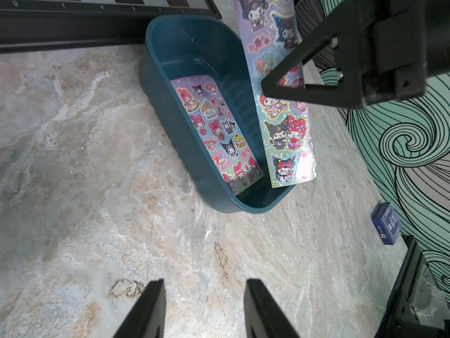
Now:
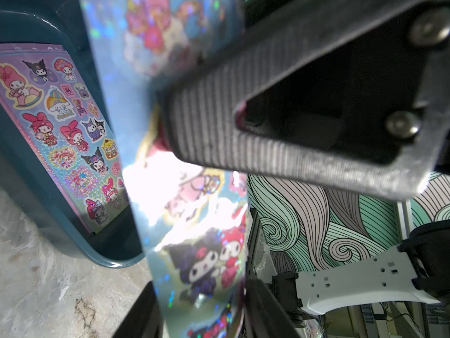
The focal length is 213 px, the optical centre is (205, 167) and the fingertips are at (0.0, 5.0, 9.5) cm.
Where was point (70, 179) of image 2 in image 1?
[213, 157]
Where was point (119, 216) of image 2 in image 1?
[246, 190]
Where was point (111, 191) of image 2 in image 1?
[239, 171]
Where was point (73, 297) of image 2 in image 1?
[213, 240]
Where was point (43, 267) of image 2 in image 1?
[197, 211]
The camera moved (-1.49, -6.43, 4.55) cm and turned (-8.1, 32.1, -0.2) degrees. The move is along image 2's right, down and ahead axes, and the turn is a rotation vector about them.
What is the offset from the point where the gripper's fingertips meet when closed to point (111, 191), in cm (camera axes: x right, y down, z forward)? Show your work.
Match in image 1: (239, 171)
Lens distortion: small
Without the rotation = (239, 171) rotated by (8.1, -32.1, 0.2) degrees = (114, 139)
Disparity in y = 139 - 191 = -52 px
Pixels from centre = 139 - 167 = -28 px
Depth = (focal length · move down - pixels from centre · move ahead) / disparity = (213 · (-6.43) - (-28) · 4.55) / (-52) = (-1369.59 - (-127.4)) / (-52) = -1242.19 / (-52) = 23.9 cm
Right of the camera ≈ -10.5 cm
Down from the camera ≈ 2.5 cm
From the fingertips = (right, down, depth) - fingertips = (-10.5, 2.5, 23.9) - (0.0, 5.0, 9.5) = (-10.5, -2.5, 14.4) cm
Between the fingers? no
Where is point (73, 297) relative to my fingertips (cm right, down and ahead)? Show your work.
Match in image 1: (213, 240)
Lens distortion: small
Without the rotation = (213, 240) rotated by (8.1, -32.1, 0.2) degrees = (84, 215)
Disparity in y = 215 - 297 = -82 px
Pixels from centre = 215 - 167 = 48 px
Depth = (focal length · move down - pixels from centre · move ahead) / disparity = (213 · (-6.43) - 48 · 4.55) / (-82) = (-1369.59 - 218.4) / (-82) = -1587.99 / (-82) = 19.4 cm
Right of the camera ≈ -12.0 cm
Down from the camera ≈ 11.1 cm
From the fingertips = (right, down, depth) - fingertips = (-12.0, 11.1, 19.4) - (0.0, 5.0, 9.5) = (-12.0, 6.1, 9.9) cm
Between the fingers? no
